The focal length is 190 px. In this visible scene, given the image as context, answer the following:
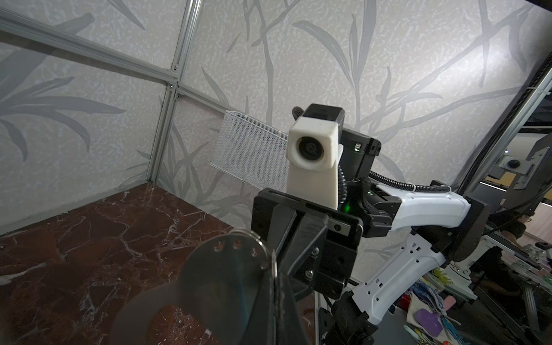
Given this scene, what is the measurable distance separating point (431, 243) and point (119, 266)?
669mm

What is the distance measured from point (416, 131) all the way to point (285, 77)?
1.501 ft

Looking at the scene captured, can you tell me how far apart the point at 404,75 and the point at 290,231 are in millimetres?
669

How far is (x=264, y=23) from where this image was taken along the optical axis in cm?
63.3

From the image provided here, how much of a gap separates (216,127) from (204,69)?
0.639 ft

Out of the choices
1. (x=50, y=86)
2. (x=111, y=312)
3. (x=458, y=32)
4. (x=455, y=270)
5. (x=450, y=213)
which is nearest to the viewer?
(x=450, y=213)

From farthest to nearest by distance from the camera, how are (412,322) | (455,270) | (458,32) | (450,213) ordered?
(455,270) > (412,322) > (458,32) > (450,213)

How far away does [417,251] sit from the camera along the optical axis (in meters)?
0.39

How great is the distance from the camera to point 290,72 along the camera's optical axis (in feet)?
2.14

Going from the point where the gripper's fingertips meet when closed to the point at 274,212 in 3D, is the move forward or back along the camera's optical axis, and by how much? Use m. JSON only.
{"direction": "forward", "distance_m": 0.074}

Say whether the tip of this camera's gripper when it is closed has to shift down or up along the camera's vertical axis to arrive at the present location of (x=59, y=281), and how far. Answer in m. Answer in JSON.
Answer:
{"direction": "down", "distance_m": 0.145}

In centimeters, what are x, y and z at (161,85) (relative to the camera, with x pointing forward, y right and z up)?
(67.0, -39.2, 28.0)

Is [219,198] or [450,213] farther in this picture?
[219,198]

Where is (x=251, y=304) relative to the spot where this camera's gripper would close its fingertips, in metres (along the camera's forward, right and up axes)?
(0.006, -0.011, -0.013)

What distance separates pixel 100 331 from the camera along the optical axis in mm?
334

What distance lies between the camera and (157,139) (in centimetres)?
75.5

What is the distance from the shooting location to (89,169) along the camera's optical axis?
563 mm

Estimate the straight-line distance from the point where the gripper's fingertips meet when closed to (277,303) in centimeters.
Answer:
2.3

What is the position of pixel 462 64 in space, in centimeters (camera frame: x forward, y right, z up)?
(56.6, 54.7, 29.3)

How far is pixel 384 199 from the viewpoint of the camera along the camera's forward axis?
27.7 cm

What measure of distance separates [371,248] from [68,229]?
0.90 m

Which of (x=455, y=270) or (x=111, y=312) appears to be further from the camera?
(x=455, y=270)

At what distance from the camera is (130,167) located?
27.50 inches

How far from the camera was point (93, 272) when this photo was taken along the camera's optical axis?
1.331 feet

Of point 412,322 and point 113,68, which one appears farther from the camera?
point 412,322

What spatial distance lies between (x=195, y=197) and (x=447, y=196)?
0.79 m

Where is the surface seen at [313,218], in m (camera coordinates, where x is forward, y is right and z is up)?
(0.162, 0.032, -0.036)
